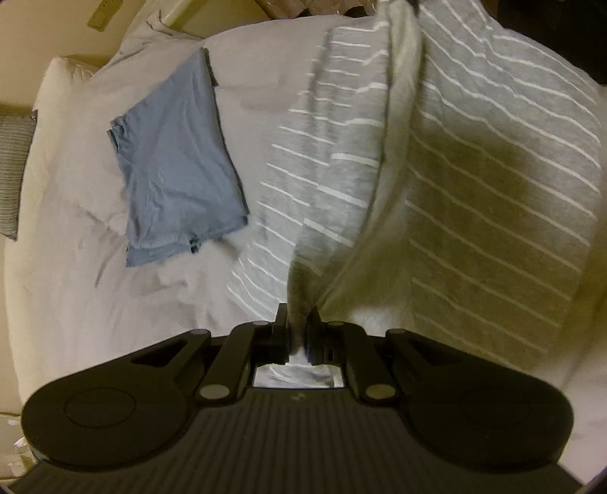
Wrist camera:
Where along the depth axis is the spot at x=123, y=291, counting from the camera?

0.339 metres.

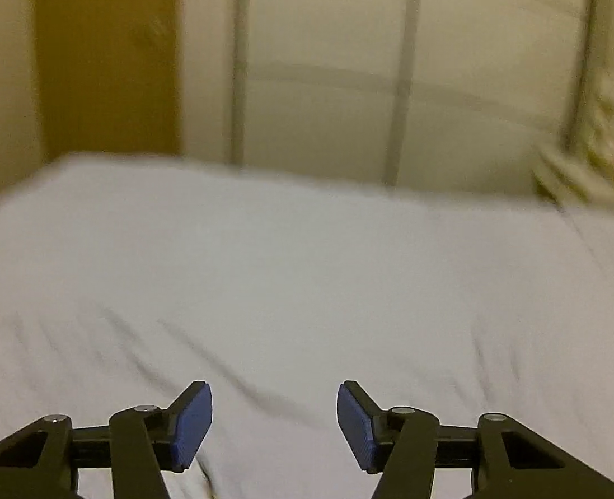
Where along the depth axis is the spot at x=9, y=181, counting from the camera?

2.116 metres.

